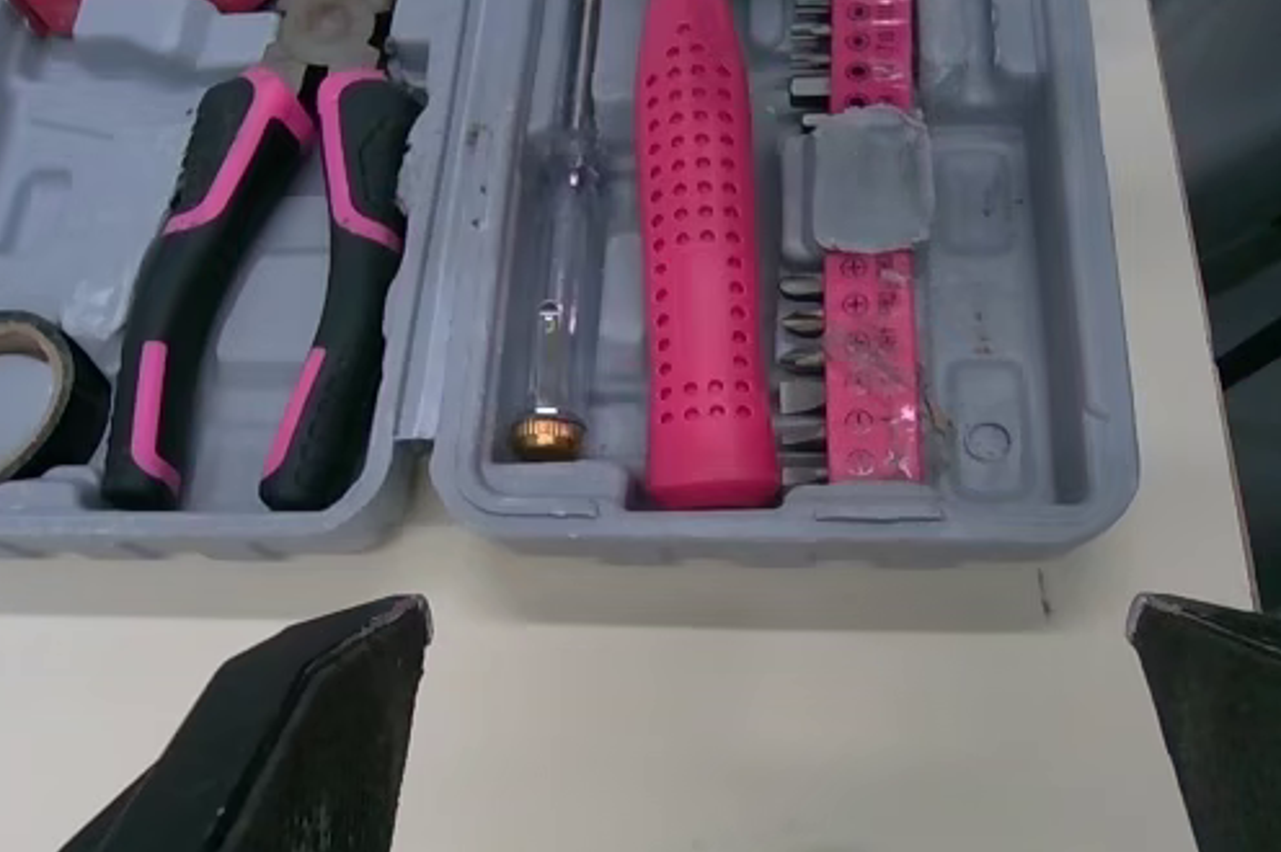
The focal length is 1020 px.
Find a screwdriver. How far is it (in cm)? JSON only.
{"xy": [711, 460], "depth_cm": 17.8}
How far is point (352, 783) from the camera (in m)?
0.078
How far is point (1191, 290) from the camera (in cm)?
20.5
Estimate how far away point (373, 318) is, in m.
0.197
